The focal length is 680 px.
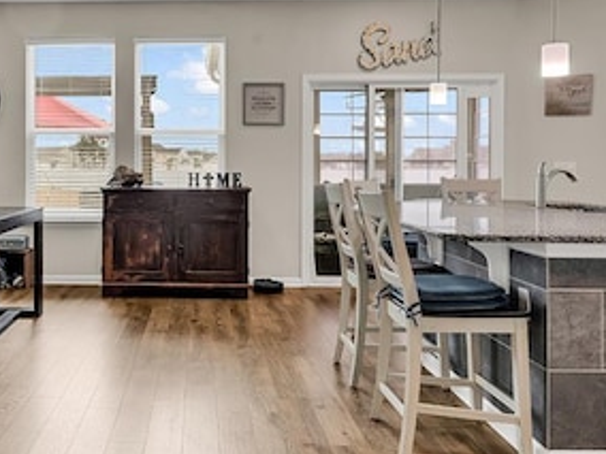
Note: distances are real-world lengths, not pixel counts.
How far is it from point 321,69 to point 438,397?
3.52 meters

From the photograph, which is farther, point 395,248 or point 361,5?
point 361,5

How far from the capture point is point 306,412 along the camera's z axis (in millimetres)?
3257

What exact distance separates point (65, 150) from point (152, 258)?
1.43 meters

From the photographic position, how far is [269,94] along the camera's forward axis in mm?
6194

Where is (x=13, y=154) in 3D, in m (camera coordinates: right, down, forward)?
(-2.69, -0.67, 5.94)

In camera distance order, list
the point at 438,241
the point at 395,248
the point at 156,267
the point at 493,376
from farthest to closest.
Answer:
the point at 156,267, the point at 438,241, the point at 493,376, the point at 395,248

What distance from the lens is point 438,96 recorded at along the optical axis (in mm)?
4803

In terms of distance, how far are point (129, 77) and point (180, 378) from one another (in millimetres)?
3381

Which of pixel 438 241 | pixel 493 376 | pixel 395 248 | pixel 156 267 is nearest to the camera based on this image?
pixel 395 248

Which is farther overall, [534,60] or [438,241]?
[534,60]

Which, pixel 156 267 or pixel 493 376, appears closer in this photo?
pixel 493 376

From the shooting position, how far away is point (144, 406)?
10.4 feet

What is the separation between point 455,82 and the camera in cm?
648

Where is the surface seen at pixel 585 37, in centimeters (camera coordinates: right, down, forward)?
(229, -161, 614)

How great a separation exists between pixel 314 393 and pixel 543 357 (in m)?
1.14

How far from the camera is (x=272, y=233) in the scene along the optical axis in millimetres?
6333

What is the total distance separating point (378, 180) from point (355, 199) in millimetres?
3049

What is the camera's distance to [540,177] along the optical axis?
3922mm

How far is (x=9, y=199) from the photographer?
5.98 meters

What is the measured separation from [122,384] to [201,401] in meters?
0.46

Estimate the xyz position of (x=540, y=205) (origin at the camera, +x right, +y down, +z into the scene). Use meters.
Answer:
(1.24, -0.13, 4.01)

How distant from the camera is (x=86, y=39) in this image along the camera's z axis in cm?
590
